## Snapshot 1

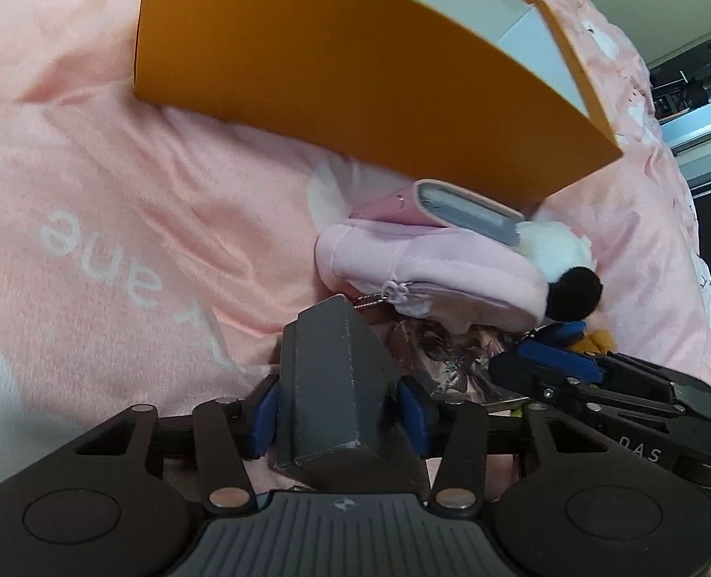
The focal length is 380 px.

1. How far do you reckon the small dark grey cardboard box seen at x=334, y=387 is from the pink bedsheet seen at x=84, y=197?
About 0.110 meters
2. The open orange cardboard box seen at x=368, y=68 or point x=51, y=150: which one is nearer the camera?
Point x=51, y=150
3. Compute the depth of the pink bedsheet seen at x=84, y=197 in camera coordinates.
About 0.107 meters
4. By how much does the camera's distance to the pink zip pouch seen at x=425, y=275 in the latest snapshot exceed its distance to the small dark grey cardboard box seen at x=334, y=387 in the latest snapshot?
About 0.051 meters
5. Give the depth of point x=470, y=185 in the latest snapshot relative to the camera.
About 0.261 meters
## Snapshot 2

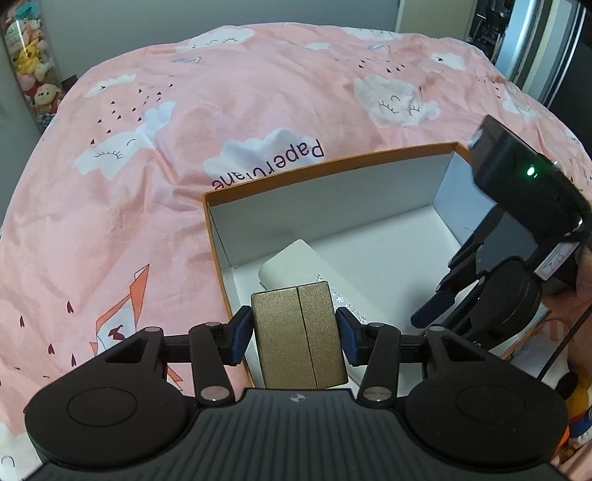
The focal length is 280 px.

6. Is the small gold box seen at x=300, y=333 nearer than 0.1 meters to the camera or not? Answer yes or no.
No
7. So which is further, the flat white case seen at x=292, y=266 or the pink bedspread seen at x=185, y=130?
The pink bedspread
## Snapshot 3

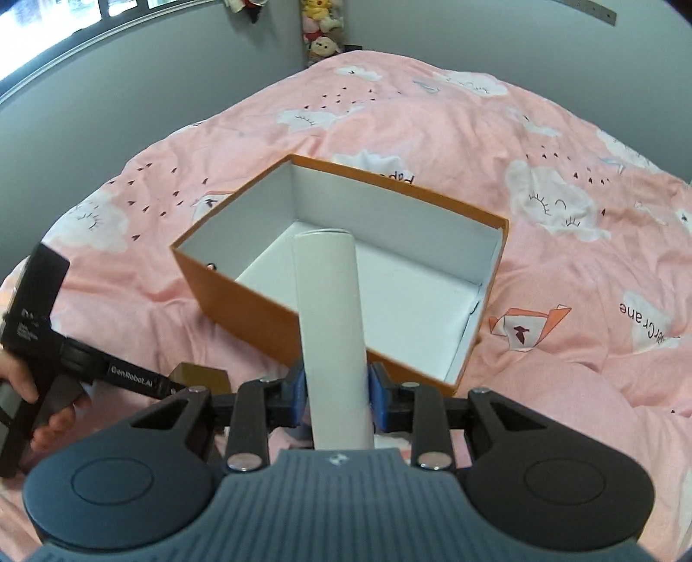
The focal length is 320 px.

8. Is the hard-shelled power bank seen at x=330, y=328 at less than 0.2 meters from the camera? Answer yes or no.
Yes
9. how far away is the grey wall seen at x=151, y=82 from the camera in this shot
About 1.070 meters
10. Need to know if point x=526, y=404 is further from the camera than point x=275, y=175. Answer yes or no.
No
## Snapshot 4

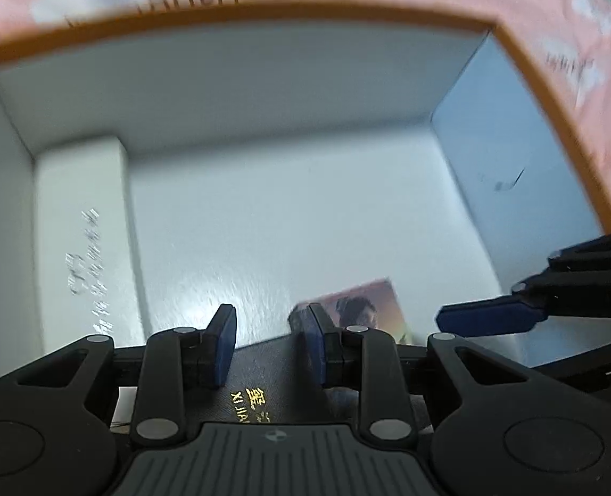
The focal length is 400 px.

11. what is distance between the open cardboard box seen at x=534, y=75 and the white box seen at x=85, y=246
About 0.274 meters
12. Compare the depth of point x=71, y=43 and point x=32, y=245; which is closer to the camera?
Point x=71, y=43
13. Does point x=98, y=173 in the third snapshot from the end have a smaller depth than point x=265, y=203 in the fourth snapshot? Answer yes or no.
No
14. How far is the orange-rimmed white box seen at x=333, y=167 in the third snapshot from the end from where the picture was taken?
About 0.247 meters
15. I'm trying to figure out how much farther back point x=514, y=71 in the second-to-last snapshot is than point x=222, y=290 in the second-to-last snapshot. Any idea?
About 1.003 meters
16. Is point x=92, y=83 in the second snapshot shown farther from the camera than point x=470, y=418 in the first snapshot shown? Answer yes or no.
Yes
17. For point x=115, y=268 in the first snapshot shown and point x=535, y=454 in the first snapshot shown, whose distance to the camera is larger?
Point x=115, y=268 in the first snapshot shown
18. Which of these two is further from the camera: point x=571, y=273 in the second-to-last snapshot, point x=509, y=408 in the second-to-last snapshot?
Point x=571, y=273 in the second-to-last snapshot
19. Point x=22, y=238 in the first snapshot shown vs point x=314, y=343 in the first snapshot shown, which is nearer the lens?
Point x=22, y=238 in the first snapshot shown
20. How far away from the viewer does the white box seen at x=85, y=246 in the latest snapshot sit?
About 0.182 meters
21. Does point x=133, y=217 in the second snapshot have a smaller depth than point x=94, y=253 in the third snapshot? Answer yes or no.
Yes
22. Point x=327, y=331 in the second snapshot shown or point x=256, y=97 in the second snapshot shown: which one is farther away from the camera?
Point x=256, y=97 in the second snapshot shown
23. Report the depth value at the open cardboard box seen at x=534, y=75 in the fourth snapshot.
About 0.194 meters
